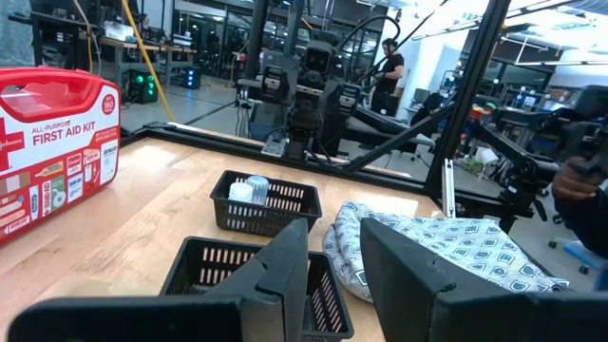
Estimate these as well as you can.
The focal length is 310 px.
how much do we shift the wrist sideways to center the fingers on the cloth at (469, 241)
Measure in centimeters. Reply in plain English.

I need to move sideways to line up with the cloth at (469, 241), and the move is 24.2 centimeters to the right.

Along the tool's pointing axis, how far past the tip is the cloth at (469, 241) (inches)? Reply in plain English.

Moving straight along its axis, the tool tip reaches the level of the cloth at (469, 241) after 12.4 inches.

